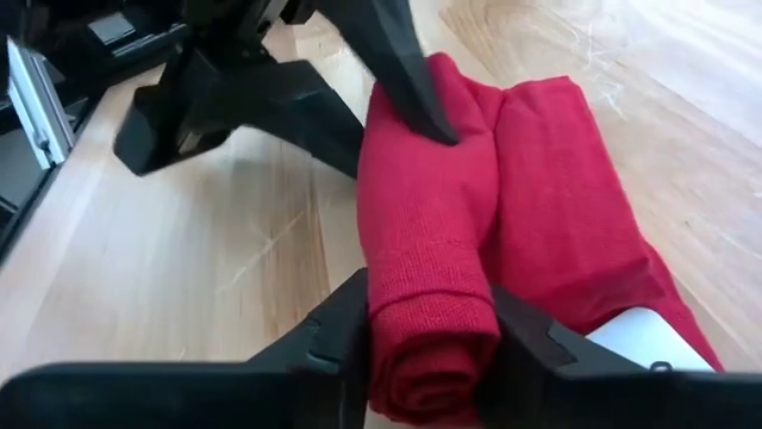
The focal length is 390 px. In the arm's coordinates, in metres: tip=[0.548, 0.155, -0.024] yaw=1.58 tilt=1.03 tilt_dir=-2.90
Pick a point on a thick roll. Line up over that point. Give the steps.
Thick roll: at (430, 227)
Spot straight below the gripper: (420, 280)
Gap right in the image ≈ 0.011 m
Gap up in the image ≈ -0.002 m
Image right, in the arm's axes = (cos(yaw), sin(yaw)) = (cos(1.58), sin(1.58)) = (-0.009, 1.000)
Image up, in the arm's axes = (-sin(yaw), cos(yaw)) = (-1.000, -0.009)
Move = gap right × image right + gap up × image up = 0.011 × (-0.009, 1.000) + (-0.002) × (-1.000, -0.009) = (0.002, 0.011) m
Target = tip + move = (0.548, 0.155) + (0.002, 0.011) = (0.550, 0.166) m
Length of the move = √(0.002² + 0.011²) = 0.011 m
Lined up to begin with (within 0.02 m)? 0.011 < 0.02, so yes
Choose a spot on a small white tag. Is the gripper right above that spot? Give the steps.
Small white tag: at (649, 341)
Spot straight below the gripper: (420, 280)
Gap right in the image ≈ 0.049 m
Gap up in the image ≈ -0.023 m
Image right, in the arm's axes = (cos(yaw), sin(yaw)) = (cos(1.58), sin(1.58)) = (-0.009, 1.000)
Image up, in the arm's axes = (-sin(yaw), cos(yaw)) = (-1.000, -0.009)
Move = gap right × image right + gap up × image up = 0.049 × (-0.009, 1.000) + (-0.023) × (-1.000, -0.009) = (0.023, 0.049) m
Target = tip + move = (0.548, 0.155) + (0.023, 0.049) = (0.571, 0.204) m
Length of the move = √(0.023² + 0.049²) = 0.054 m
Lined up (within 0.02 m)? 0.054 ≥ 0.02, so no
